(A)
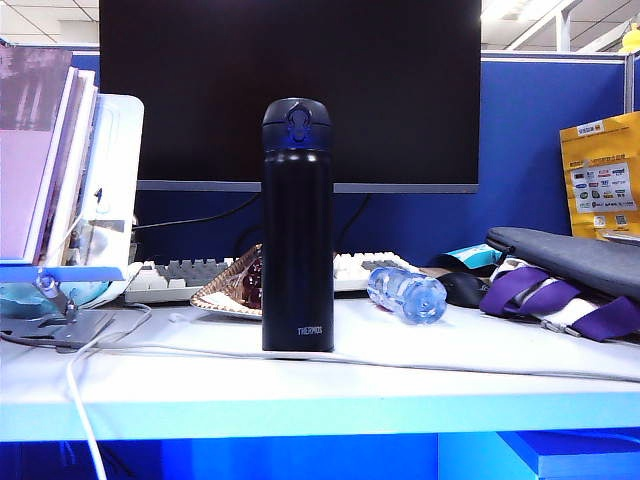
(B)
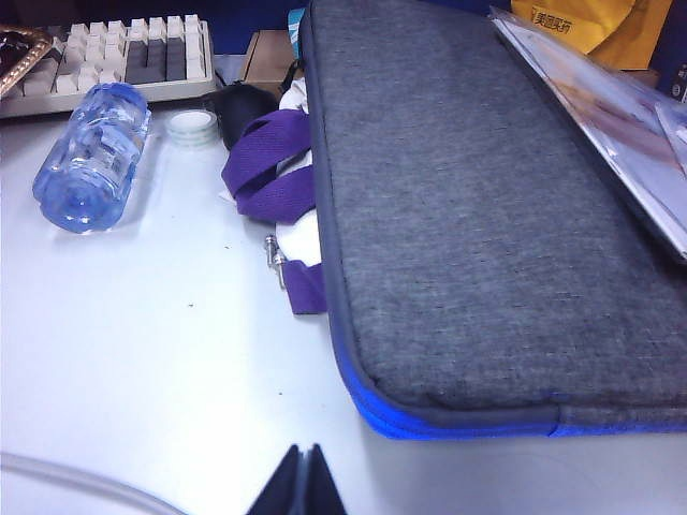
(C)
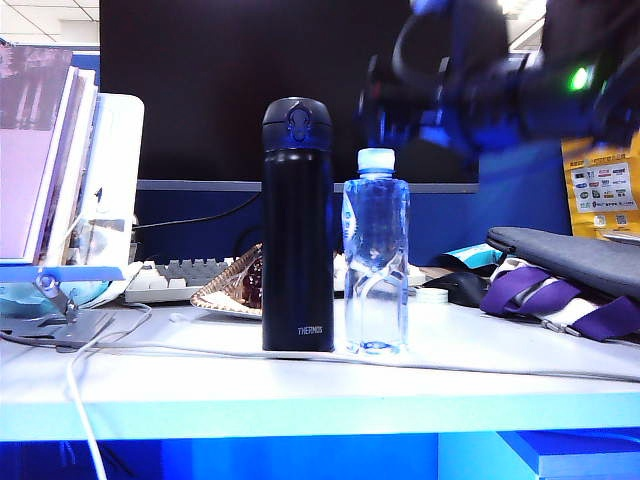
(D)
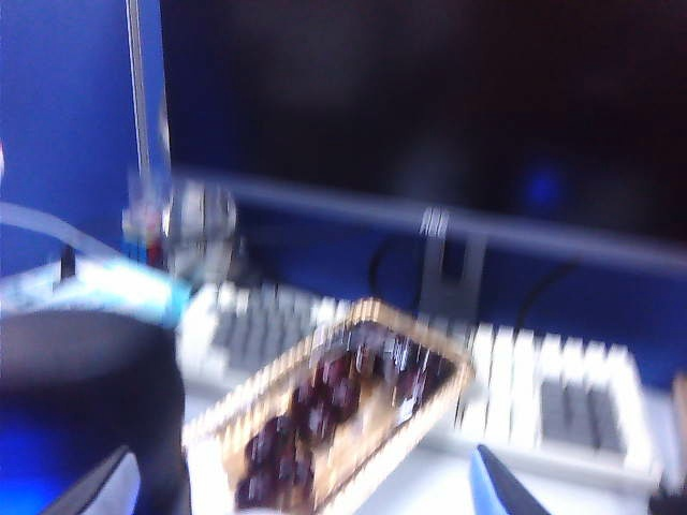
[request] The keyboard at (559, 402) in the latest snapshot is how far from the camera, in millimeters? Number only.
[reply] 410
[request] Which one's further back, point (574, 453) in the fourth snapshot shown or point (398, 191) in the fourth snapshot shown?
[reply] point (398, 191) in the fourth snapshot shown
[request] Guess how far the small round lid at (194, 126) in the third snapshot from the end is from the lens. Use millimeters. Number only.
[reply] 442
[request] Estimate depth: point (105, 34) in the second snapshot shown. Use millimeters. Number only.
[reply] 531
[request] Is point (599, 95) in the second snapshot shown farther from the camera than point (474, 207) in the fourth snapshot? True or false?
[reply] False.
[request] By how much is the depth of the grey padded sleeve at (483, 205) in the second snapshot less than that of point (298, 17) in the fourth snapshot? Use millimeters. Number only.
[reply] 181
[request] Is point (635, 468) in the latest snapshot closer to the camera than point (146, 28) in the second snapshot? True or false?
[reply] True.
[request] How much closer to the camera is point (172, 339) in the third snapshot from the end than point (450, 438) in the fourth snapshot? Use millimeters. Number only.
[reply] 125
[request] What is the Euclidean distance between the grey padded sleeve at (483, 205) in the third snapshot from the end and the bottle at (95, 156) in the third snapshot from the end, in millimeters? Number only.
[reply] 256
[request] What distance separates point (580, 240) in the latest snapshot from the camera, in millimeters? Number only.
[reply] 386
